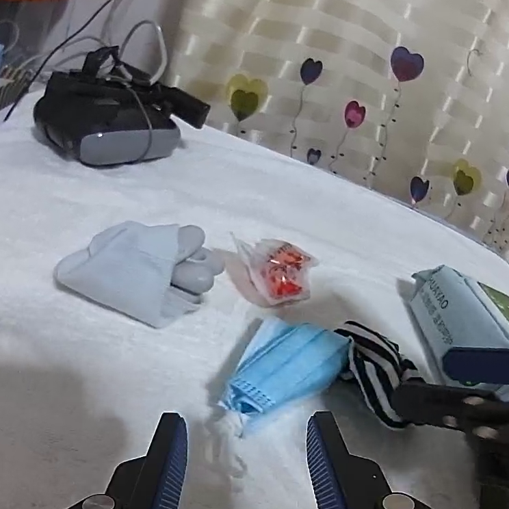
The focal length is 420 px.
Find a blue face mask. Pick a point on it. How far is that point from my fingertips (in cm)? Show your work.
Where the fingertips would meet: pixel (243, 424), depth ≈ 13.1 cm
Blue face mask: pixel (288, 364), depth ≈ 21.1 cm
Ahead = object depth − fingertip depth = 21.1 − 13.1 = 8.0 cm
Right of the fingertips ≈ 2.3 cm
Down from the fingertips ≈ -1.0 cm
Distance = √(ahead² + right² + down²) = √(8.0² + 2.3² + (-1.0)²) = 8.4 cm
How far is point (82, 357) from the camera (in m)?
0.21
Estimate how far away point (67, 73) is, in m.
0.30
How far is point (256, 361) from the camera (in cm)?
21.0
